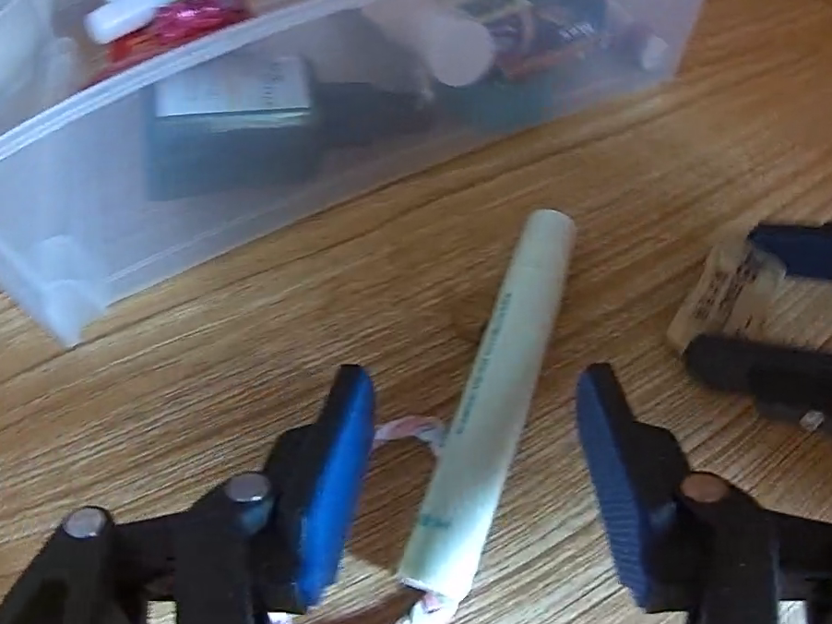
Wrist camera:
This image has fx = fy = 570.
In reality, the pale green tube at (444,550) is 15 mm wide.
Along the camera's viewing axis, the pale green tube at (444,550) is 106 mm out.
